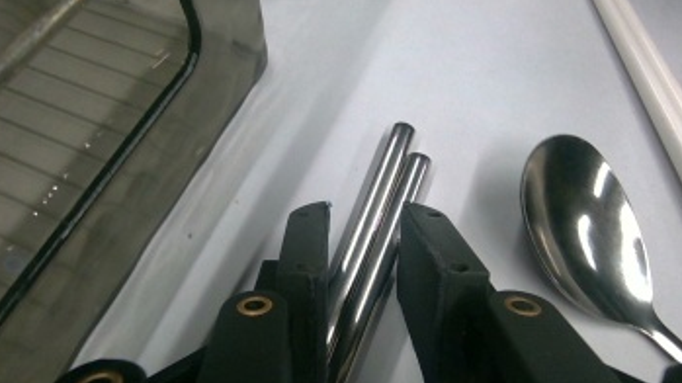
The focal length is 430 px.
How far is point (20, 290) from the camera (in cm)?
7.7
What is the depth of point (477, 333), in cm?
6.9
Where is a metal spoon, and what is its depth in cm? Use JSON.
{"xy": [581, 221], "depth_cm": 9.8}
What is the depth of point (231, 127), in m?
0.131
